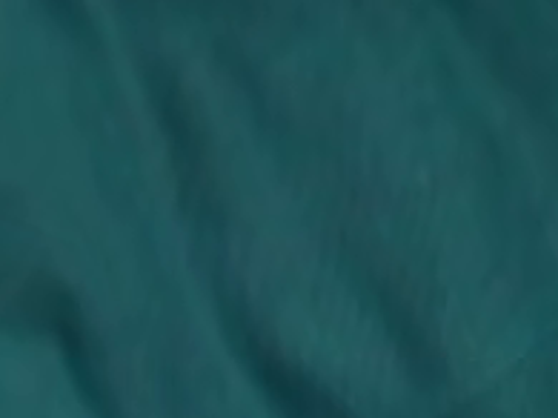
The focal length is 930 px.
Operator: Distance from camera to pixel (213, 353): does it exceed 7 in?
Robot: yes
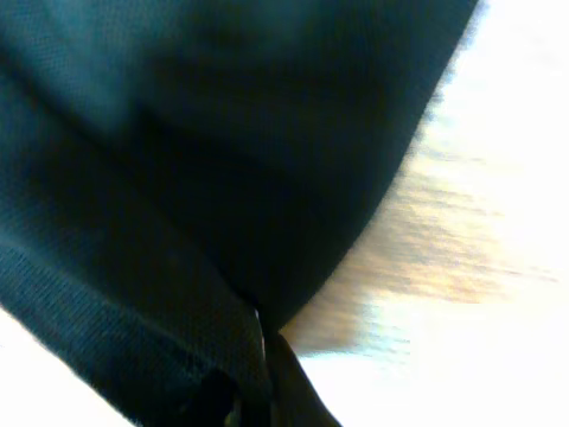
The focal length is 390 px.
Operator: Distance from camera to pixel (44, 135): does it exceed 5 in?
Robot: no
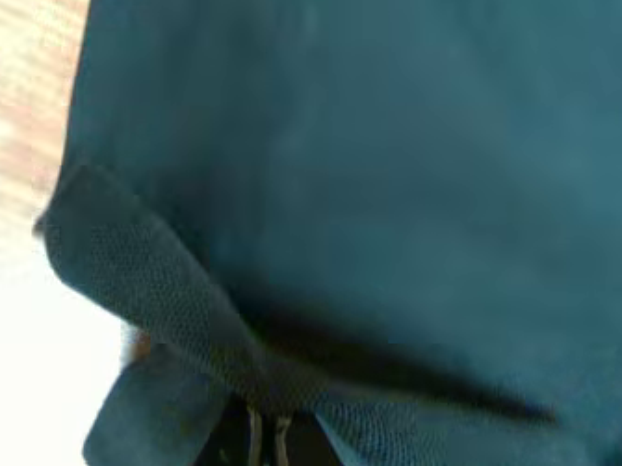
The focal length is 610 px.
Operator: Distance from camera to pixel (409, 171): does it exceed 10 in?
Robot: no
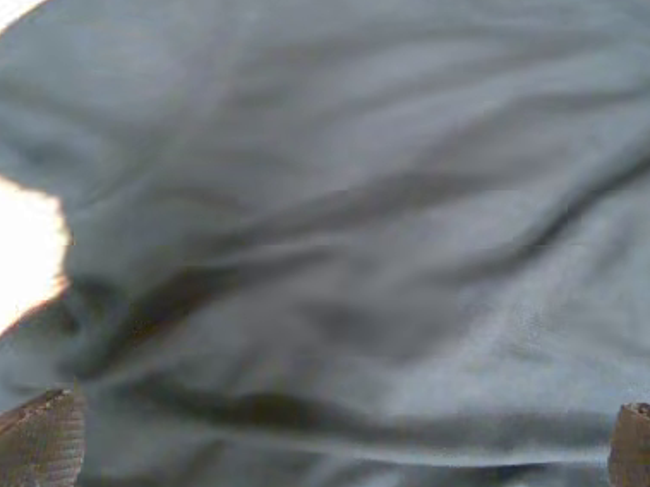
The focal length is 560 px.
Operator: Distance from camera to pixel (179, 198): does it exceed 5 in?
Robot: yes
